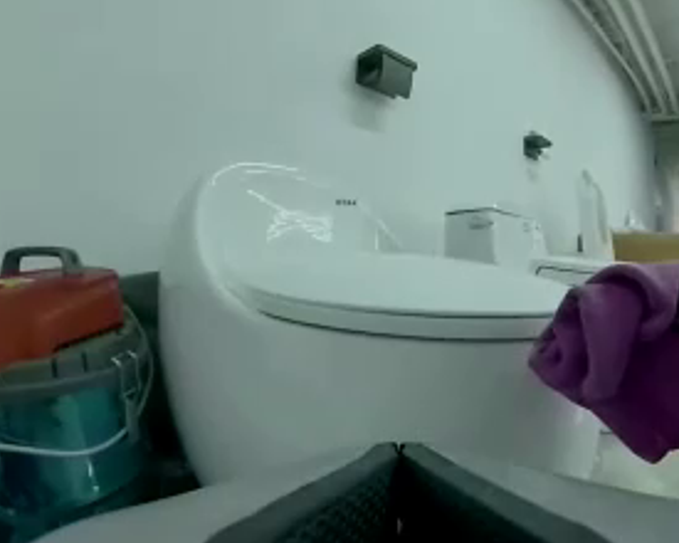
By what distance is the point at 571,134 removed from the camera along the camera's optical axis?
7.268 feet

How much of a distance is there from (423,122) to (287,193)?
0.874 metres

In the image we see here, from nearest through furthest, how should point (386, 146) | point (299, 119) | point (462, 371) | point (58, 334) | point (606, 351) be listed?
point (606, 351) < point (462, 371) < point (58, 334) < point (299, 119) < point (386, 146)

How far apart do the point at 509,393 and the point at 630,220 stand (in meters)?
4.298

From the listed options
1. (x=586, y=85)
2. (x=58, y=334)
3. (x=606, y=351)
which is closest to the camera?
(x=606, y=351)

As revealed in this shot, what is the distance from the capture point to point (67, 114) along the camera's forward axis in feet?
2.295

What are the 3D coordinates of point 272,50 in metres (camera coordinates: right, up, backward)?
(-0.200, 0.615, -0.958)

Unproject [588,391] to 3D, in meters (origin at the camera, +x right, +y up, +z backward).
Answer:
(0.144, -0.072, -0.184)

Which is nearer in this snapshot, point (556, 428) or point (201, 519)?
point (201, 519)

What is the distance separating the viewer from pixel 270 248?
2.003 feet

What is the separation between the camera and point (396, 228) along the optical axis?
1.268 meters

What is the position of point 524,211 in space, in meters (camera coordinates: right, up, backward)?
(0.978, 0.324, -1.811)

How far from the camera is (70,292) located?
44.8cm

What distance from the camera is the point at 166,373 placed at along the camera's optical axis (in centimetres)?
55.1

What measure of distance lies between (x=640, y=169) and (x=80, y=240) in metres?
5.360

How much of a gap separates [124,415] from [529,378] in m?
0.480

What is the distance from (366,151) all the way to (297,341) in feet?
3.206

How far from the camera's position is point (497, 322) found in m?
0.243

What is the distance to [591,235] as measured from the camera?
1.730m

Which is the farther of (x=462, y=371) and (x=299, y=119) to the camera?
(x=299, y=119)

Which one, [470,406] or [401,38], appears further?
[401,38]

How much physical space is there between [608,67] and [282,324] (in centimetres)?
428.6

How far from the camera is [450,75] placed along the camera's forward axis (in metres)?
1.398
